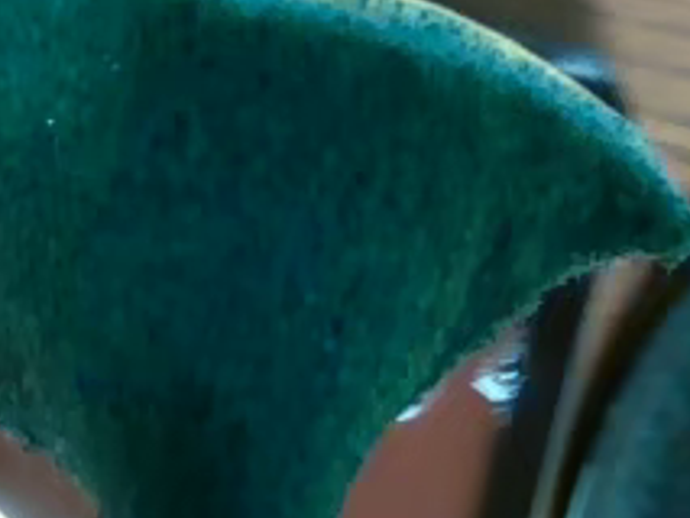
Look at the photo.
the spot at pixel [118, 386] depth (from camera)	6.9 cm
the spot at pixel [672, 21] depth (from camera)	34.0 cm
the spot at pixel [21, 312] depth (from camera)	7.0 cm
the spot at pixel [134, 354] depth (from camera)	6.8 cm
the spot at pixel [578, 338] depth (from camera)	34.7 cm
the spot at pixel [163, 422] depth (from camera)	7.0 cm
